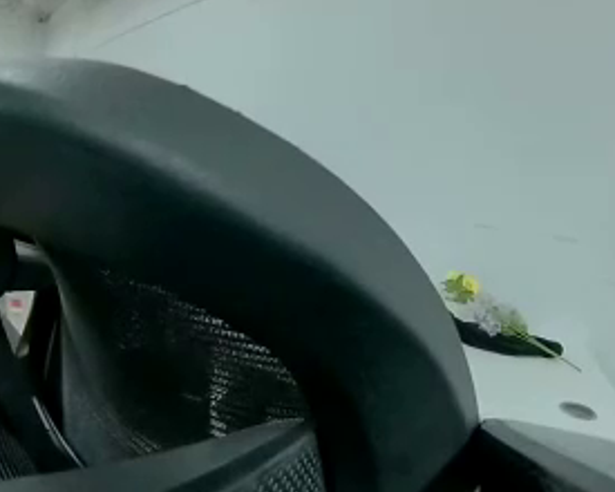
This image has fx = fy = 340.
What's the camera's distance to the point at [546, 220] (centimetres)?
~88.8 cm
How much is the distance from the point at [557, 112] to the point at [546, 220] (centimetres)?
~36.8 cm
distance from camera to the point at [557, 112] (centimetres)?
~86.6 cm
